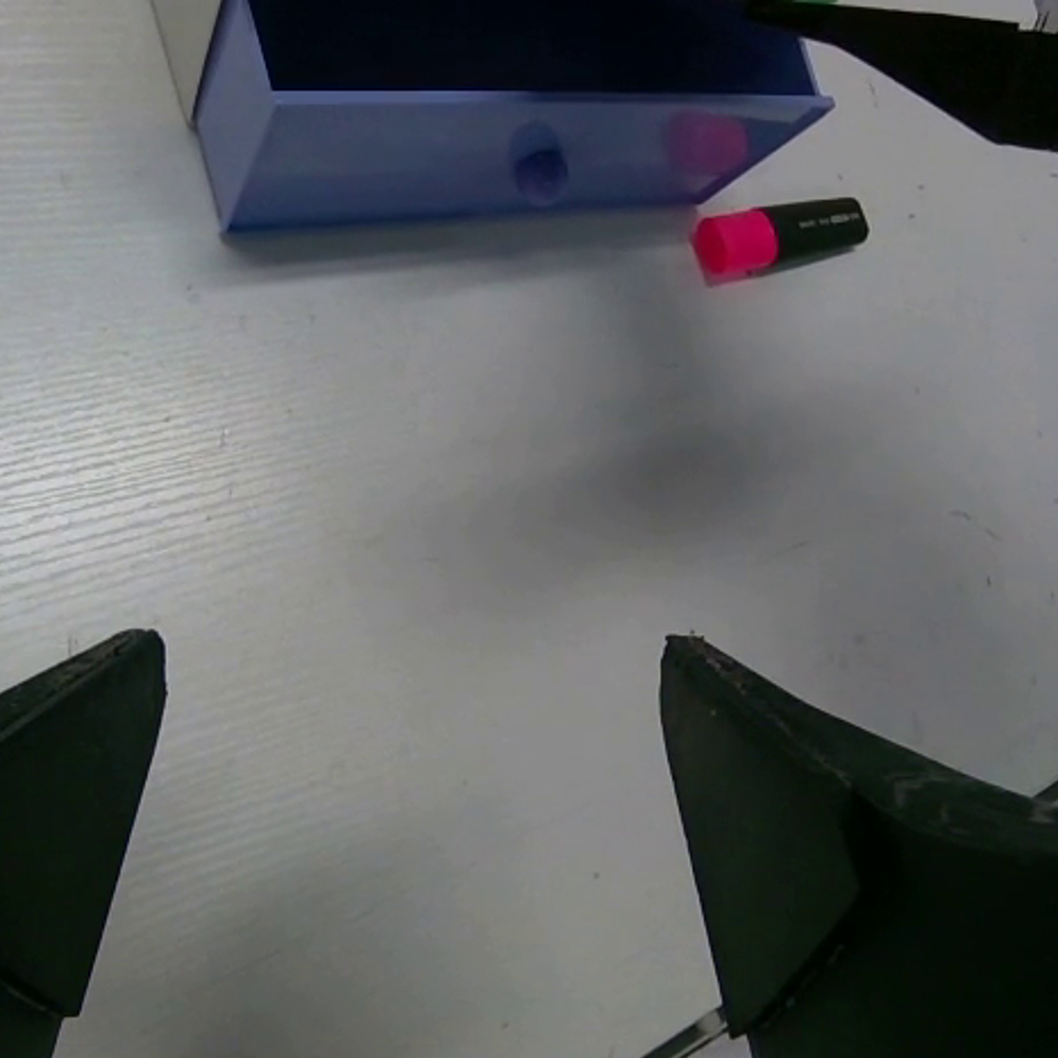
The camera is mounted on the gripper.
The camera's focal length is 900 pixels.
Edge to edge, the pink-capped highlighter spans 27 millimeters.
